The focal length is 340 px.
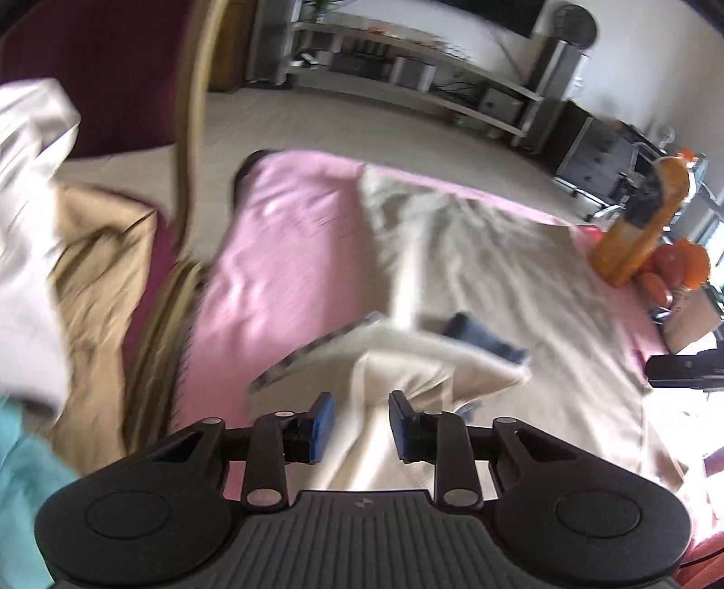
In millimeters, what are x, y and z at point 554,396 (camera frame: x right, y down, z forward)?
(195, 81, 303)

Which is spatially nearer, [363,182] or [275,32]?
[363,182]

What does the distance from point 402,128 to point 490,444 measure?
2102 millimetres

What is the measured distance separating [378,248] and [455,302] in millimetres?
101

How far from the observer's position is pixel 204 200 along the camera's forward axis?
3.247ft

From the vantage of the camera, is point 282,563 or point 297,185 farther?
point 297,185

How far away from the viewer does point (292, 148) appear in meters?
1.338

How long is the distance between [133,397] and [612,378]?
19.54 inches

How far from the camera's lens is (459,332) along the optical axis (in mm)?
302

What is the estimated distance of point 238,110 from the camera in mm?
1542

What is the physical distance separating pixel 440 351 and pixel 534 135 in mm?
2613

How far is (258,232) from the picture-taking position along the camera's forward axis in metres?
0.347

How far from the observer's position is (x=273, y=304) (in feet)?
0.927

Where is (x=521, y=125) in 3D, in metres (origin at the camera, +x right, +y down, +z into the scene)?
(1.135, -1.398, 1.991)

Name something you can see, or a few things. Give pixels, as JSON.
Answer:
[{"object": "folded sleeve", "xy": [407, 367]}, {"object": "maroon chair", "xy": [90, 90]}]

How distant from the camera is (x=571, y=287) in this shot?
441 millimetres

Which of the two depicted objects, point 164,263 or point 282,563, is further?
point 164,263

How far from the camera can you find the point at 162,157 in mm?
1117
